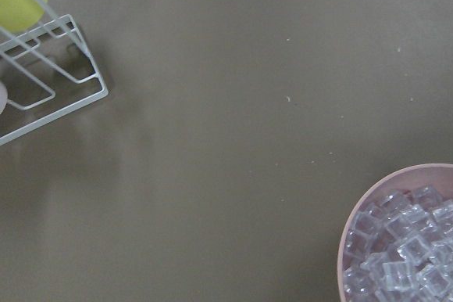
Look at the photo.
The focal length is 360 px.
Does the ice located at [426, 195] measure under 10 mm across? no
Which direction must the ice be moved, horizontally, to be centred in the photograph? left
